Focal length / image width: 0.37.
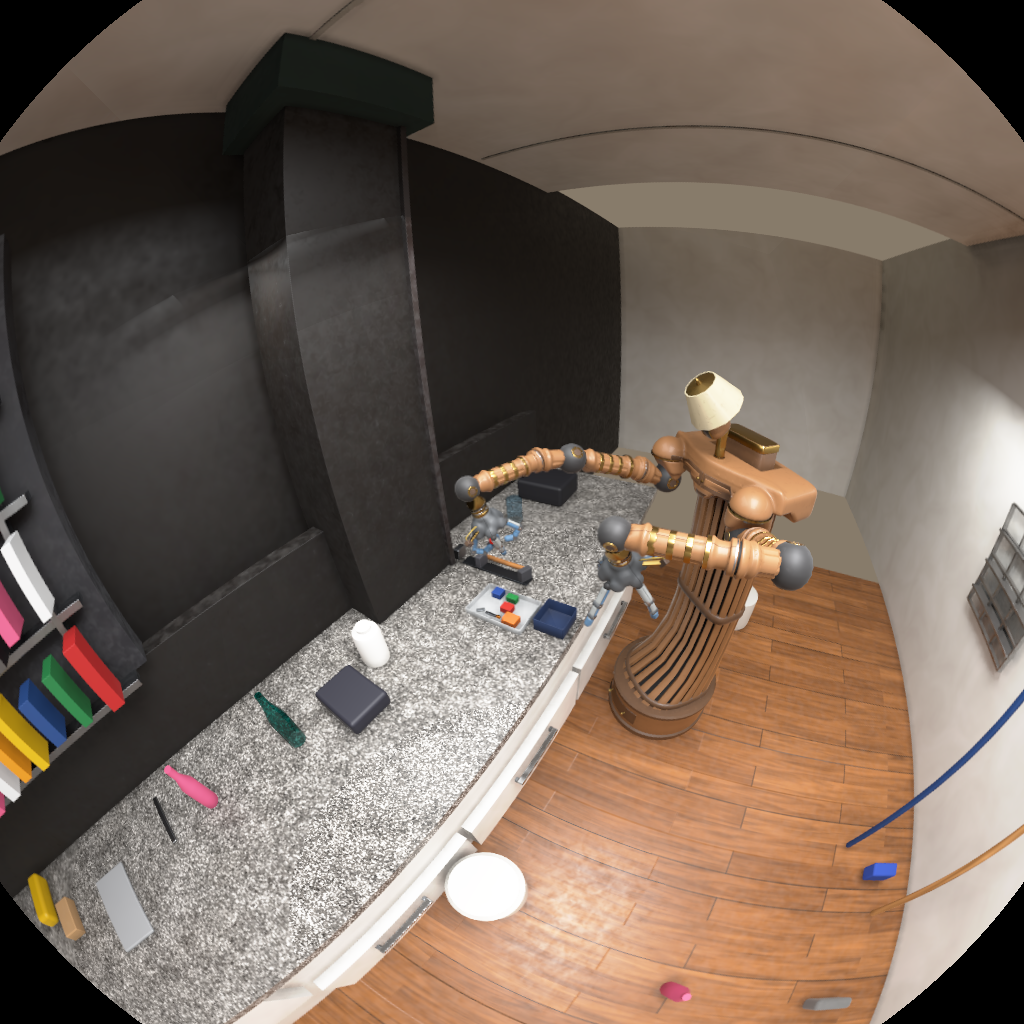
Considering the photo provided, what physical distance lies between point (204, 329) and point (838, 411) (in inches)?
229.39

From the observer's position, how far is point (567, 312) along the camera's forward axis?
3.193 meters

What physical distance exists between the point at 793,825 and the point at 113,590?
315.6 centimetres

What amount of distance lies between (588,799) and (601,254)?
490.6 cm

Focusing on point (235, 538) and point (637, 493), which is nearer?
point (235, 538)

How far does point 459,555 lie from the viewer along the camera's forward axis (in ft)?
5.927

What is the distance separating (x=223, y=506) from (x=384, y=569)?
0.704 metres

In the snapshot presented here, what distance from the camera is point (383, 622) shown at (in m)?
1.489

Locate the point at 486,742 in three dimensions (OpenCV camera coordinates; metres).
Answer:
(-0.078, 0.705, 1.017)

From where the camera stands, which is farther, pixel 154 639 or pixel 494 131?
pixel 494 131

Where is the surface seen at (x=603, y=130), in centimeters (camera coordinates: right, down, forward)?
(48.0, -200.3, 123.7)

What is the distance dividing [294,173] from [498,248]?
69.85 inches

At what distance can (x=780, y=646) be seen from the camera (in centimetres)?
213.8

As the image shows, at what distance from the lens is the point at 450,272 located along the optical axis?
6.149ft

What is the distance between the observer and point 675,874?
106.7cm

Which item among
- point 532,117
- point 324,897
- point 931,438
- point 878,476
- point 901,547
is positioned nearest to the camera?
point 324,897

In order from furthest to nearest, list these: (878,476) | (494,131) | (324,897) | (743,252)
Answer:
1. (743,252)
2. (878,476)
3. (494,131)
4. (324,897)

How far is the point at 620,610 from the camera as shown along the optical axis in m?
2.187

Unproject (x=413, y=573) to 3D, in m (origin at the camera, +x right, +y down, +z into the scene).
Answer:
(-0.427, 0.267, 1.600)

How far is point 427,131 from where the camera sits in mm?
1195

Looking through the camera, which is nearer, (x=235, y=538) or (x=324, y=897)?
(x=324, y=897)

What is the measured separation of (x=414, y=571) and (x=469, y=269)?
179.0cm

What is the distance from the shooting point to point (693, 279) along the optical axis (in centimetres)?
377.0
